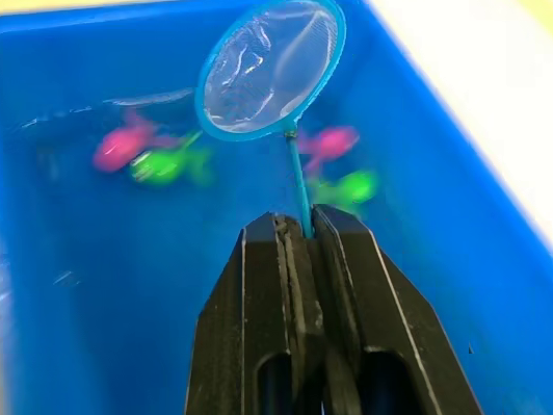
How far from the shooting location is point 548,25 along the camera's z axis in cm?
40.1

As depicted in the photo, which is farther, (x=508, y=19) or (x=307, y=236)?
(x=508, y=19)

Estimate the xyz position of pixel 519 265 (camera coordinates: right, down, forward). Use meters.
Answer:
(0.102, 0.025, 0.173)

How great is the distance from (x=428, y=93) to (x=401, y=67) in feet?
0.071

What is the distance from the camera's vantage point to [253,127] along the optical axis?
17.0 cm

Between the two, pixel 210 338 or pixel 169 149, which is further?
pixel 169 149

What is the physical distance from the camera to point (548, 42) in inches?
15.26

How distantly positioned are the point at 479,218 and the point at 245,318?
0.158 metres

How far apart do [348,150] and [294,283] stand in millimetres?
187

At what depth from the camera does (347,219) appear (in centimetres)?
8.0

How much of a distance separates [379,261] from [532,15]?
46.1cm

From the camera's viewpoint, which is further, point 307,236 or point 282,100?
point 282,100

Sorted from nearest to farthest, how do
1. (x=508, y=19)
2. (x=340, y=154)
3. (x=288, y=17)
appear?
(x=288, y=17) → (x=340, y=154) → (x=508, y=19)

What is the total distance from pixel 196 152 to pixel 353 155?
0.302 ft

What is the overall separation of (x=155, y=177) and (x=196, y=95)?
0.053 metres

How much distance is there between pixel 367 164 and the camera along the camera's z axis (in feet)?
0.783

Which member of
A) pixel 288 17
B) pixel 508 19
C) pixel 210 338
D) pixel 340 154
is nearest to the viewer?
pixel 210 338

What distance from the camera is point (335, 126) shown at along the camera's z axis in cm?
25.3

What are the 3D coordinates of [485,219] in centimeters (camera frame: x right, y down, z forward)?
(9.3, 0.6, 18.3)

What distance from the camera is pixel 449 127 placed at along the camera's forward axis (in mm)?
191

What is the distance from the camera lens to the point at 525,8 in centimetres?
41.0

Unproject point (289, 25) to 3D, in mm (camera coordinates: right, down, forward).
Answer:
(6, -77, 171)

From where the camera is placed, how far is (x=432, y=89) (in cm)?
19.6
